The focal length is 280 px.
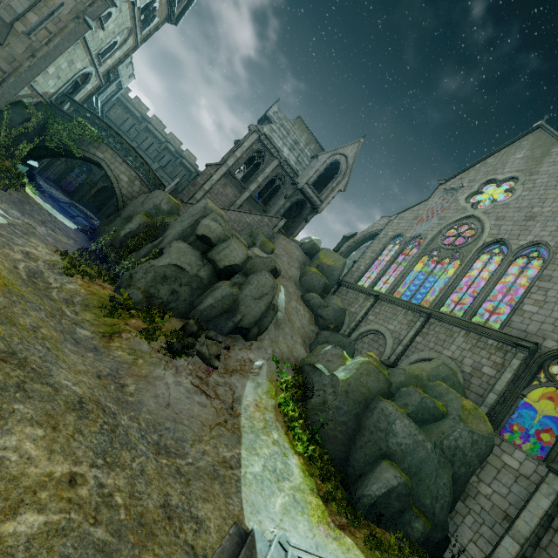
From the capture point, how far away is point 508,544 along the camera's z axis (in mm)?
9867

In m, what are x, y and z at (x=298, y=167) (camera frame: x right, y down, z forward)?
(2.24, -12.68, 31.83)

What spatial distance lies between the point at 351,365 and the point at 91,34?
26956 mm

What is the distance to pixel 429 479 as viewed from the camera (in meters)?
10.8

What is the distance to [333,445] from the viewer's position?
12.5 meters

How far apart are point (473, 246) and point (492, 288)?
445cm

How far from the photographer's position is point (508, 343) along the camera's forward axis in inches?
580

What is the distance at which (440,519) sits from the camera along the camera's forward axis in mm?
10391

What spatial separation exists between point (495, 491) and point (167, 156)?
4890 centimetres

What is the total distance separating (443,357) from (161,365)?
15437mm

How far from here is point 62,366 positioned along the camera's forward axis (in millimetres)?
7070

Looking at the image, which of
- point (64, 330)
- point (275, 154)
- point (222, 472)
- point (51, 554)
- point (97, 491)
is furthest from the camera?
point (275, 154)

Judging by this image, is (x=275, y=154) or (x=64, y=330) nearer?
(x=64, y=330)

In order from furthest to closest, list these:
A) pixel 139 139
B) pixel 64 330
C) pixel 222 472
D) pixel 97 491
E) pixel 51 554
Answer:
pixel 139 139, pixel 64 330, pixel 222 472, pixel 97 491, pixel 51 554

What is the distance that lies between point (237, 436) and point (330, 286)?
19.3 m

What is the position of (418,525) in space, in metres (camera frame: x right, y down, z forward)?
(4.92, 8.72, 9.88)

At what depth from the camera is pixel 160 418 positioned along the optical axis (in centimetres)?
885

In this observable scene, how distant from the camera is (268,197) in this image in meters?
38.0

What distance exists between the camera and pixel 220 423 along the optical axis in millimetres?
10117

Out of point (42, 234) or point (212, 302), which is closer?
point (212, 302)

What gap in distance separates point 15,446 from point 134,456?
2.54 meters

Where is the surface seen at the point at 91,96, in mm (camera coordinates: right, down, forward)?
(-16110, -15661, 23922)

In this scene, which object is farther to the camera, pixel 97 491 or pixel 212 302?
pixel 212 302
